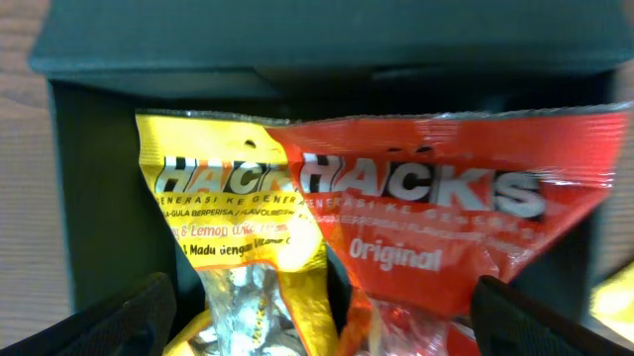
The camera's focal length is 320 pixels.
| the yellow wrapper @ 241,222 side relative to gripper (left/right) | left |
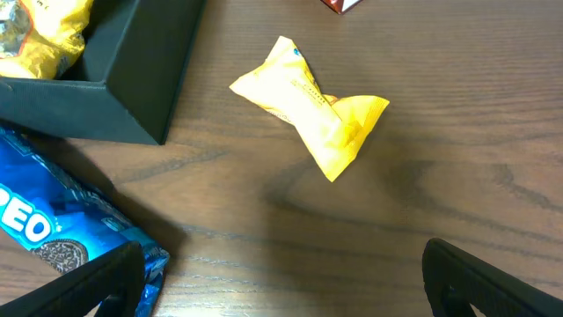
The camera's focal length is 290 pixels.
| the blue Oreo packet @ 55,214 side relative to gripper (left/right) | left |
